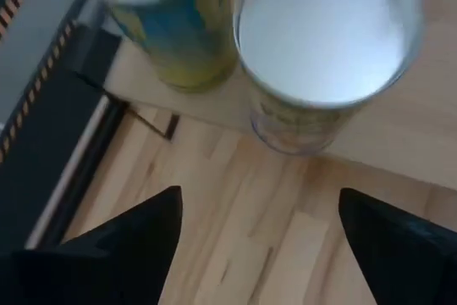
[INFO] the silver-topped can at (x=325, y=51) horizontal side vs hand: right
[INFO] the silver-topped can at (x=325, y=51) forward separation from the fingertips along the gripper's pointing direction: 0.2 inches
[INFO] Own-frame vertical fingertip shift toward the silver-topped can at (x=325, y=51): up
